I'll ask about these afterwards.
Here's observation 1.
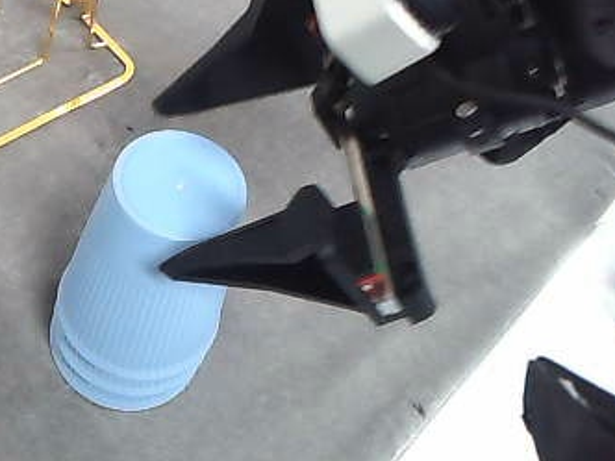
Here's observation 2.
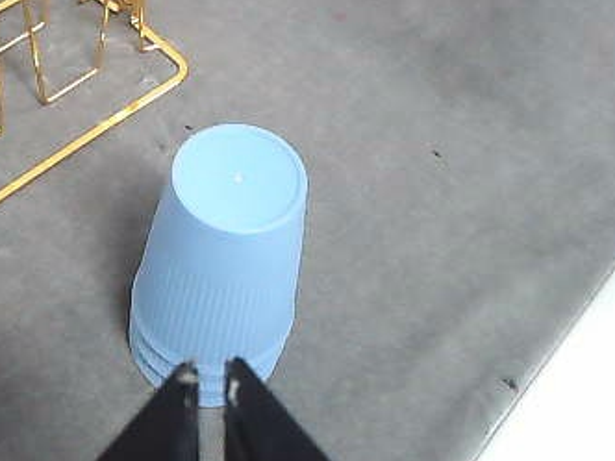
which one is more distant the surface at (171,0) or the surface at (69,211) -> The surface at (171,0)
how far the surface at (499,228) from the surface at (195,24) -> About 0.251 m
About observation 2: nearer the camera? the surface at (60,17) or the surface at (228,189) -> The surface at (228,189)
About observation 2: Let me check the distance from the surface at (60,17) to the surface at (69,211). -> About 0.164 m
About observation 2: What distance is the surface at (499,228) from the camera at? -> About 0.550 m
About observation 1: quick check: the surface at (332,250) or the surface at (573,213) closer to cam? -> The surface at (332,250)
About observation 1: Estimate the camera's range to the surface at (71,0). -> About 0.574 m
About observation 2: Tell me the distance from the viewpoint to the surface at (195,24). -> About 0.592 m
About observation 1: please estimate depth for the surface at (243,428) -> About 0.456 m
